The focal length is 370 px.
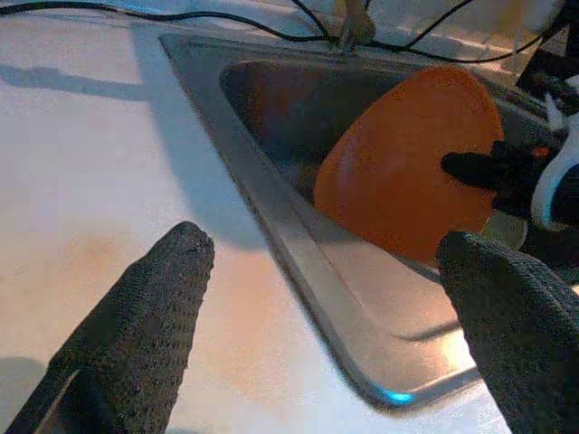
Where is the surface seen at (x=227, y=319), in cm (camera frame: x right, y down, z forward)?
(-2.6, 4.0, 14.5)

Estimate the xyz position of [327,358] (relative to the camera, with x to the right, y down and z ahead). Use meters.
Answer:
(0.013, 0.054, 0.142)

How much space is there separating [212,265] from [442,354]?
11.0 cm

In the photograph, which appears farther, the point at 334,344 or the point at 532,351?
the point at 334,344

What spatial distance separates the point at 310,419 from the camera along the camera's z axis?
0.125 metres

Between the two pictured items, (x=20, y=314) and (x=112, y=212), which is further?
(x=112, y=212)

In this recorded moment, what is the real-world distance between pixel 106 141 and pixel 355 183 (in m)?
0.238

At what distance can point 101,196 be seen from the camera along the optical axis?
18.1 cm

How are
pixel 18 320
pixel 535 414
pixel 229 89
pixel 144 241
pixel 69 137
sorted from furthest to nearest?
pixel 229 89
pixel 69 137
pixel 144 241
pixel 18 320
pixel 535 414

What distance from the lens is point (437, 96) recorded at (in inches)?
13.51

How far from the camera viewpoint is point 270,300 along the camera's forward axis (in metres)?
0.156

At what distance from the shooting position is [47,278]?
0.462ft

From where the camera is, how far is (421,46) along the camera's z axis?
24.03 inches

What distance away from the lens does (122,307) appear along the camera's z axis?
2.53 inches

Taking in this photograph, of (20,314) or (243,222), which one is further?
(243,222)

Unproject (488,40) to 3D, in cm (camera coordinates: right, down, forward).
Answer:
(34.8, -32.0, 64.2)

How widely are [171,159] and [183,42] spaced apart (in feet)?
0.700

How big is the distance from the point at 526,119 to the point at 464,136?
0.890ft

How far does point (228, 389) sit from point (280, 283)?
0.170 feet

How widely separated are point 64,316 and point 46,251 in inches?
1.34

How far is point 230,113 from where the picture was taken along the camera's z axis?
27.7 centimetres

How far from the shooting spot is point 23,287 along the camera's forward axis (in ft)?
0.445

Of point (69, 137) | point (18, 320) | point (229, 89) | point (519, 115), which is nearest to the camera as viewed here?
point (18, 320)
